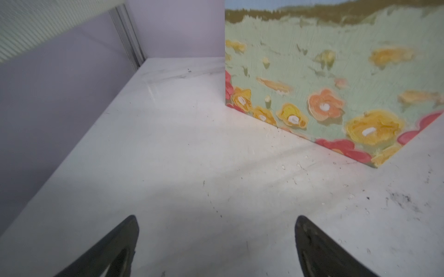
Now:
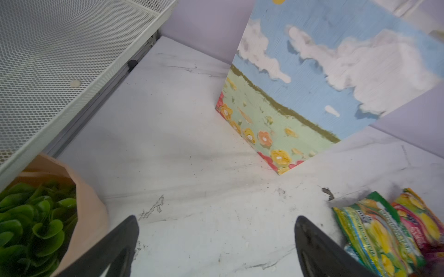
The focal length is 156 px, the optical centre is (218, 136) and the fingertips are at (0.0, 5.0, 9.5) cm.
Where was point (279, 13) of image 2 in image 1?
out of view
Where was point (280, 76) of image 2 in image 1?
out of view
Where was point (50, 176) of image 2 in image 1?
out of view
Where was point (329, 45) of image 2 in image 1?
out of view
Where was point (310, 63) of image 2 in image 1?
out of view
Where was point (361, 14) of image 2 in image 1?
out of view
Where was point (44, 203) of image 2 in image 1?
out of view
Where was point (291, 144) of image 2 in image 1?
[398, 83]
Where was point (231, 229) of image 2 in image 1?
out of view
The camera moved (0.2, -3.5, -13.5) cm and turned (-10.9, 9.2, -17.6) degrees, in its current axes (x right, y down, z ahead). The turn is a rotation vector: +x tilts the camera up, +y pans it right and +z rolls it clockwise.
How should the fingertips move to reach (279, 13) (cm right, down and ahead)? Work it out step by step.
Match in image 1: out of view, so can't triangulate
Depth ≈ 18.9 cm
Right of the camera ≈ 7.4 cm
Down from the camera ≈ -14.0 cm
From the fingertips = (right, down, depth) − fingertips = (7.4, -14.0, 18.9) − (0.0, 5.0, 9.5) = (7.4, -19.0, 9.4) cm
If I closed now, would that point be between the fingertips? no
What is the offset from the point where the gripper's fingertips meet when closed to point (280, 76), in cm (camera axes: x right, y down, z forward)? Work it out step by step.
Match in image 1: out of view, so can't triangulate
Depth ≈ 22.3 cm
Right of the camera ≈ 8.9 cm
Down from the camera ≈ -8.0 cm
From the fingertips = (right, down, depth) − fingertips = (8.9, -8.0, 22.3) − (0.0, 5.0, 9.5) = (8.9, -13.0, 12.8) cm
If I closed now, would that point be between the fingertips? no
